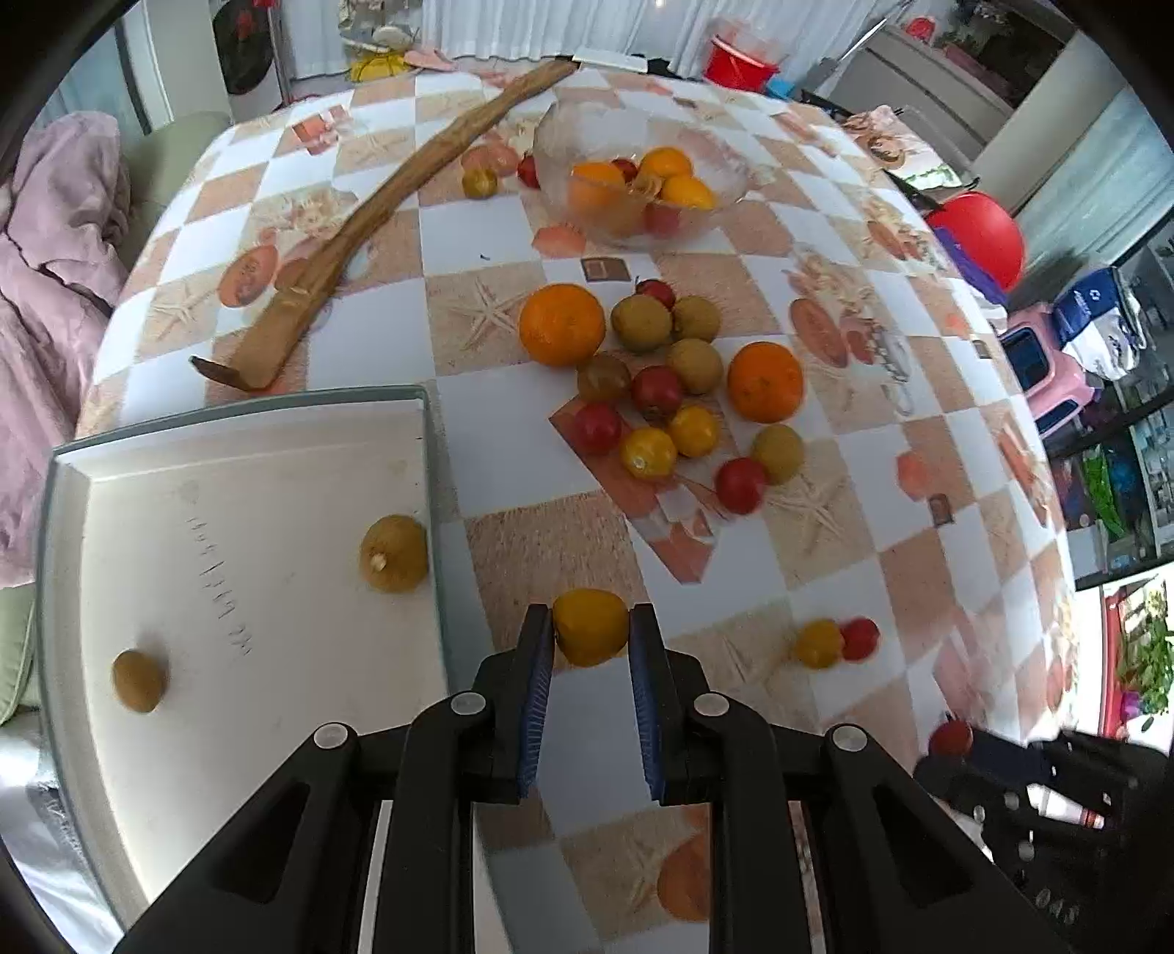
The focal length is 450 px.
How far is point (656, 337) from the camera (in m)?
0.19
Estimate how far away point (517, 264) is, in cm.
21.4
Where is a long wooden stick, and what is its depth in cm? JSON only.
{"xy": [266, 346], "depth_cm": 17.0}
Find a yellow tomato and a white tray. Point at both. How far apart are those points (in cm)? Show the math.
Yellow tomato: pixel (588, 617), depth ≈ 11.4 cm
White tray: pixel (202, 538), depth ≈ 13.7 cm
Offset in the image plane ≈ 16.3 cm
Depth offset = 13.7 - 11.4 = 2.3 cm
Total distance = sqrt(offset in the image plane^2 + depth offset^2) = sqrt(16.3^2 + 2.3^2) = 16.5 cm
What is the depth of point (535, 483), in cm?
18.1
